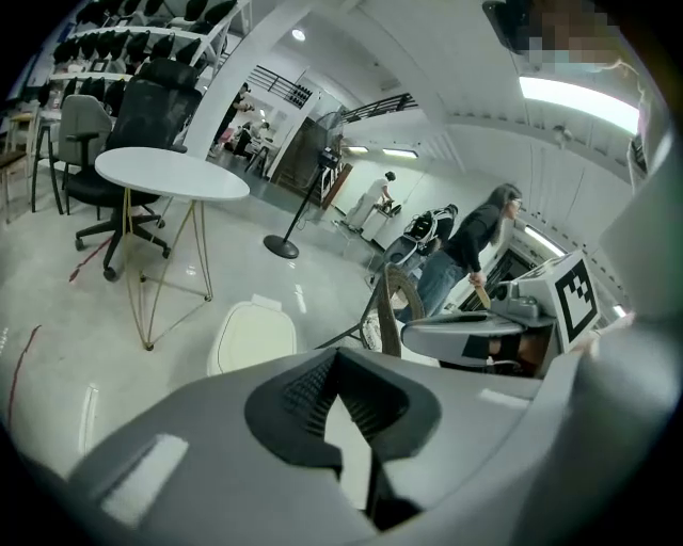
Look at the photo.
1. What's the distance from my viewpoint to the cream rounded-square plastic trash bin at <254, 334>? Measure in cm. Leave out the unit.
38.0
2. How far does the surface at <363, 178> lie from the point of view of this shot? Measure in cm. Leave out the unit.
496.4
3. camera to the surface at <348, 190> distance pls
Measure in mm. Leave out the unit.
5531
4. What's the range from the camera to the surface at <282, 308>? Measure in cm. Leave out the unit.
104.2
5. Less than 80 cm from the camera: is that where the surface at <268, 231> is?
no
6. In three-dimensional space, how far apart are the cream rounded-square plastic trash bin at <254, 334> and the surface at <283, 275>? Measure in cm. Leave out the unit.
100.4
